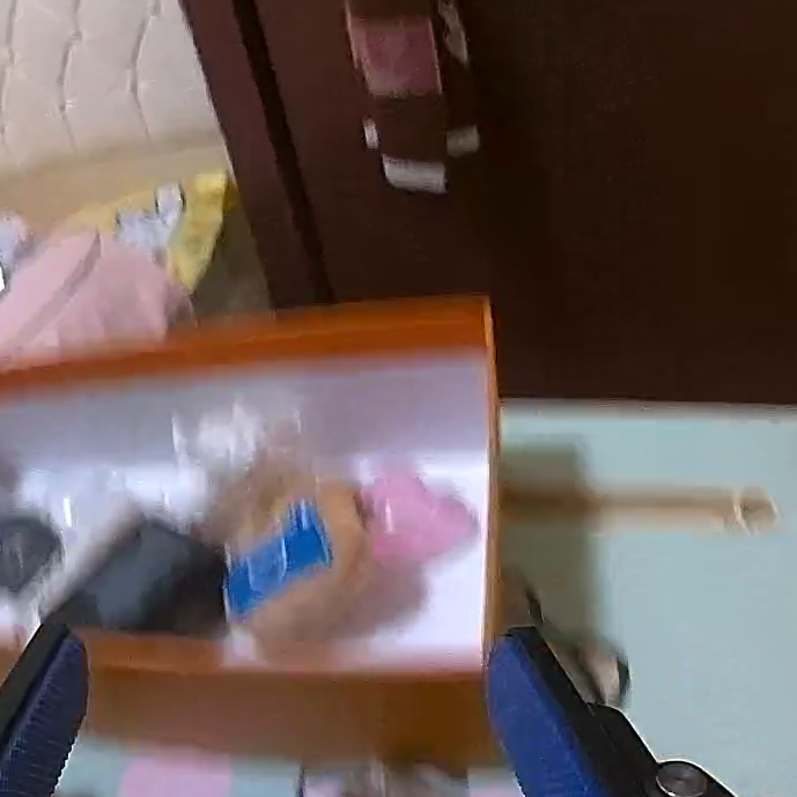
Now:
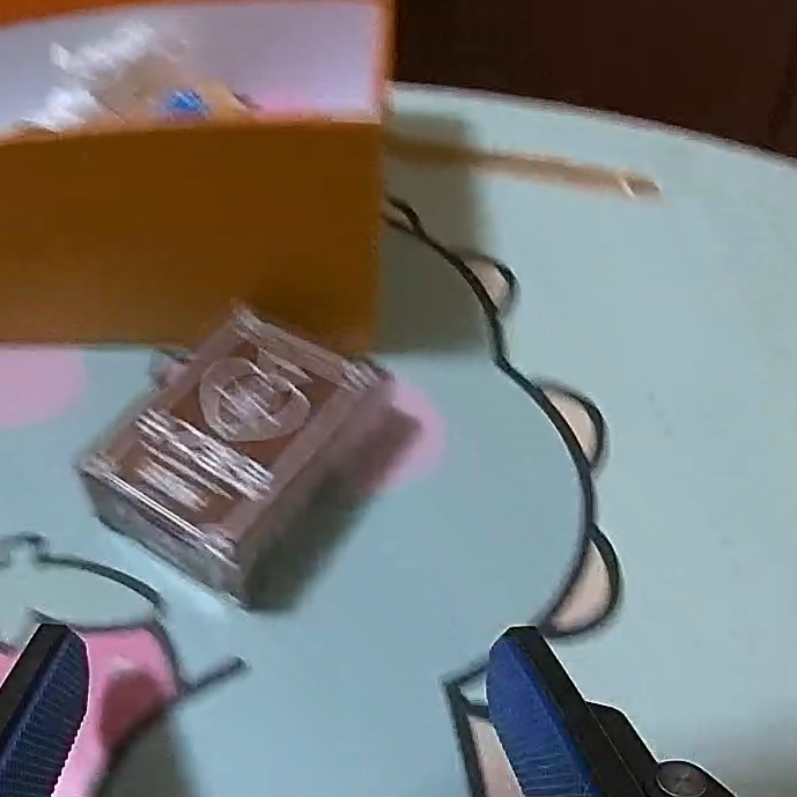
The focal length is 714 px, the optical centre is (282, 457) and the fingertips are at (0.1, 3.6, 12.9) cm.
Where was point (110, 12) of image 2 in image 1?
[226, 376]
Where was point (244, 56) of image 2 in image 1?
[358, 430]
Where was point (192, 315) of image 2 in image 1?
[329, 731]
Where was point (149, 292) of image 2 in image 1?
[286, 710]
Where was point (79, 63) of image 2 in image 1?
[199, 443]
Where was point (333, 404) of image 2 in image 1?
out of view
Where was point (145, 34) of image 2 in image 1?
[262, 430]
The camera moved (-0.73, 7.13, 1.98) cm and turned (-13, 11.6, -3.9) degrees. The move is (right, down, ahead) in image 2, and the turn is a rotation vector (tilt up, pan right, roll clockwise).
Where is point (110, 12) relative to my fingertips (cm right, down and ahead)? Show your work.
Match in image 1: (226, 376)
Lens distortion: too large to triangulate
Estimated depth ≈ 21.2 cm
Right of the camera ≈ -6.1 cm
Down from the camera ≈ -15.8 cm
Offset = (right, down, depth) − fingertips = (-6.1, -15.8, 21.2) − (0.1, 3.6, 12.9) = (-6.2, -19.4, 8.3) cm
Would closing now pinch that exact spot? no
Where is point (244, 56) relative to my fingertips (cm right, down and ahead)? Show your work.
Match in image 1: (358, 430)
Lens distortion: too large to triangulate
Estimated depth ≈ 22.3 cm
Right of the camera ≈ -1.3 cm
Down from the camera ≈ -14.2 cm
Offset = (right, down, depth) − fingertips = (-1.3, -14.2, 22.3) − (0.1, 3.6, 12.9) = (-1.4, -17.8, 9.4) cm
Would closing now pinch that exact spot? no
